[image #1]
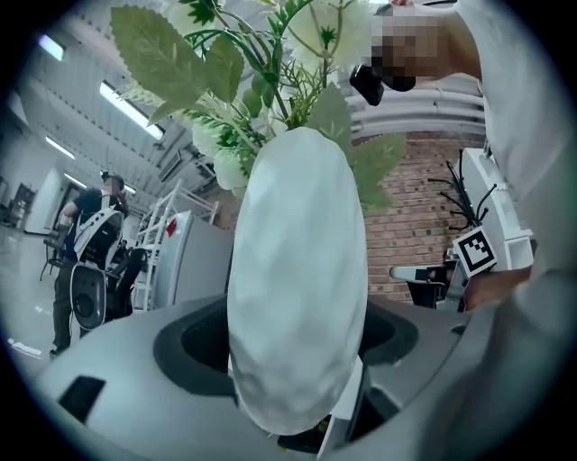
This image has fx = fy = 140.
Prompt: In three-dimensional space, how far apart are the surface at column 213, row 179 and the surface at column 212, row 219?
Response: About 1.08 m apart.

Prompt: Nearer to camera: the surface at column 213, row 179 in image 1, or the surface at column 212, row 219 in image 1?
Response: Closer: the surface at column 212, row 219 in image 1

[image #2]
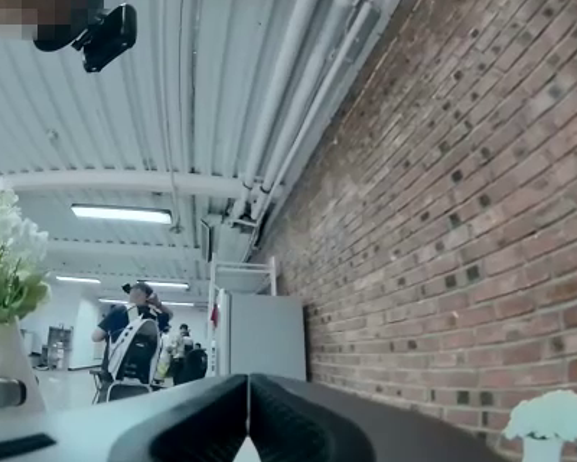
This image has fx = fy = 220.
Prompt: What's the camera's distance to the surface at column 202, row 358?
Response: The camera is 1.57 m from the surface at column 202, row 358.

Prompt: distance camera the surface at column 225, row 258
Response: Its depth is about 3.26 m.

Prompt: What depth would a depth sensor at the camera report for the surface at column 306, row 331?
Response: It's roughly 1.41 m from the lens.

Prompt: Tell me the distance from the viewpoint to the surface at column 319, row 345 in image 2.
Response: Maybe 1.23 m.

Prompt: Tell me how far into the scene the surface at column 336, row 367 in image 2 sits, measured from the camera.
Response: 1.03 m, roughly.

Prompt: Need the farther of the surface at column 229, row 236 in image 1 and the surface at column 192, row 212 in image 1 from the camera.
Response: The surface at column 192, row 212 in image 1 is further away.

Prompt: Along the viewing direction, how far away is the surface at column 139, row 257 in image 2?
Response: Approximately 3.23 m.

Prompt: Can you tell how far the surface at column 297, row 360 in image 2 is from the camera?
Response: Estimated at 1.19 m.

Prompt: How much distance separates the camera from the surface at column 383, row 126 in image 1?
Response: Its depth is about 1.05 m.

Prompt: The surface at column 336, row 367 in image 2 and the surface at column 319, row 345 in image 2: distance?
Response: About 0.21 m.

